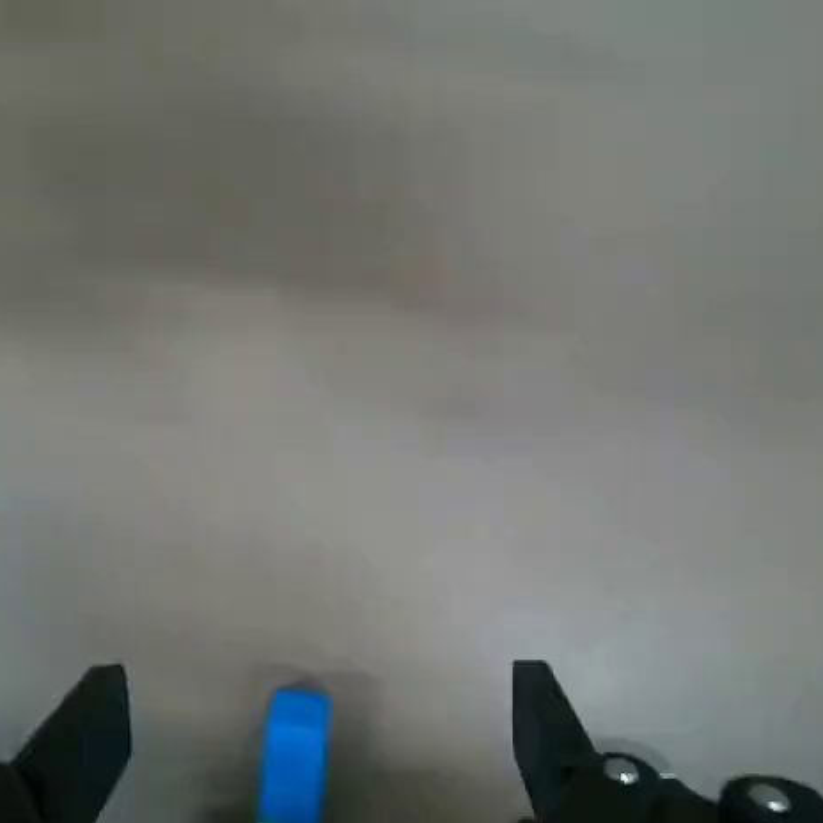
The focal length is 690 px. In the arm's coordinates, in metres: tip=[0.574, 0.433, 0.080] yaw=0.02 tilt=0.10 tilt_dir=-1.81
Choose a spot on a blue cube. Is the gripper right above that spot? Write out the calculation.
Blue cube: at (295, 742)
Going straight down, the gripper lands at: (344, 547)
Offset right in the image ~ -0.014 m
Offset up in the image ~ -0.053 m
Image right, in the arm's axes = (cos(yaw), sin(yaw)) = (cos(0.02), sin(0.02)) = (1.000, 0.020)
Image up, in the arm's axes = (-sin(yaw), cos(yaw)) = (-0.020, 1.000)
Move = offset right * image right + offset up * image up = -0.014 * (1.000, 0.020) + (-0.053) * (-0.020, 1.000) = (-0.013, -0.053) m
New position = tip + move = (0.574, 0.433) + (-0.013, -0.053) = (0.561, 0.380) m
Distance to move = sqrt((-0.013)**2 + (-0.053)**2) = 0.055 m
Lined up (within 0.02 m)? 0.055 >= 0.02, so no
